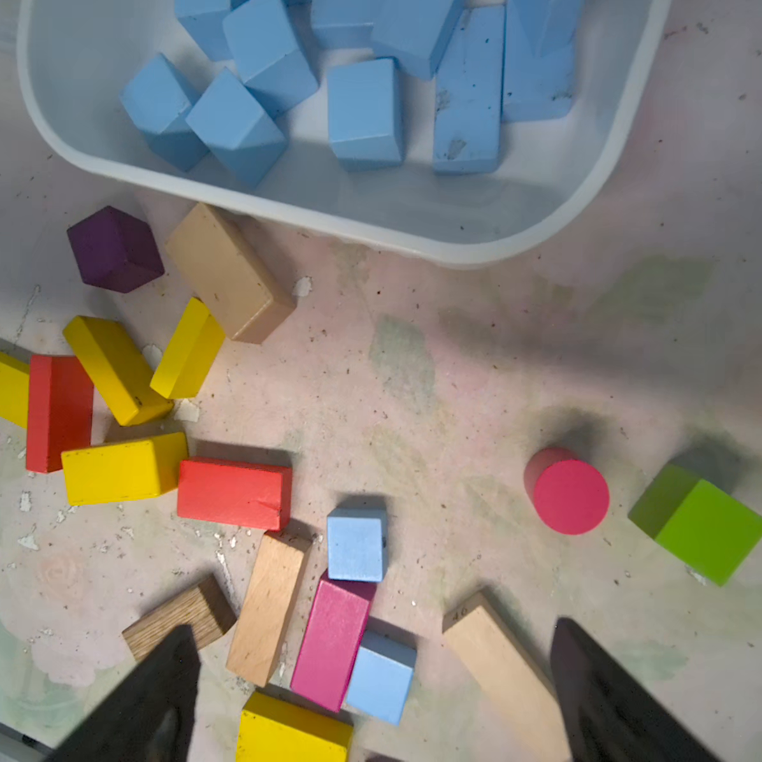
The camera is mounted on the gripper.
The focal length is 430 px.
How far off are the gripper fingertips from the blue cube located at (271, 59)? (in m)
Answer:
0.220
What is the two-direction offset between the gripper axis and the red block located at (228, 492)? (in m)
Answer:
0.073 to the left and 0.057 down
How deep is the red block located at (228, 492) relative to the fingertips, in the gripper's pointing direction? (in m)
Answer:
0.118
